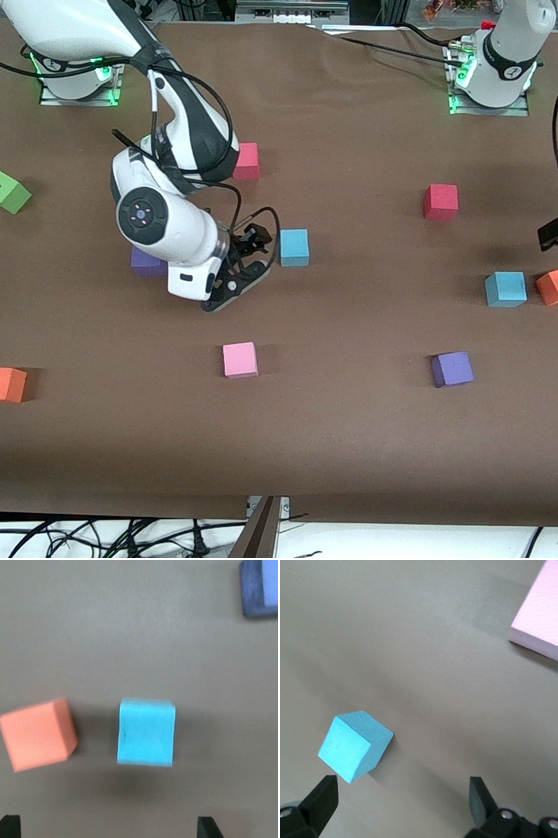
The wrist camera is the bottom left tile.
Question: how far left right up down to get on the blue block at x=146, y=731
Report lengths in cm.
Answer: right by 2.8, up by 2.7

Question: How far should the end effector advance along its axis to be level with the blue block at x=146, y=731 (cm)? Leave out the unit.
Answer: 14.6

